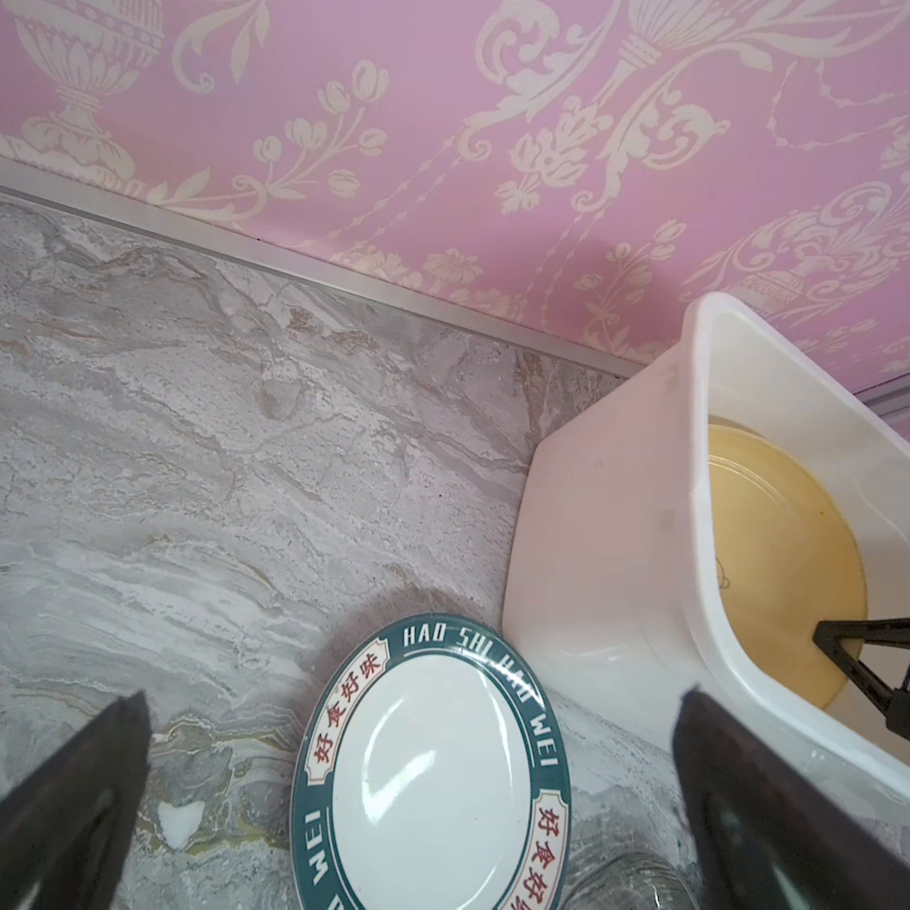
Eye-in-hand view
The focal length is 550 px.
Input: Along the tool's pointing axis, how far past the tip is the plate located at (431, 784)? Say it as you would aloud.
Output: thirteen centimetres
Input: Which one, up or down in the camera frame, makes the tool point straight at the plate located at (431, 784)?
Output: down
Input: How far should you strafe to line up with the plate located at (431, 784)? Say it as you would aloud.
Output: right by one centimetre
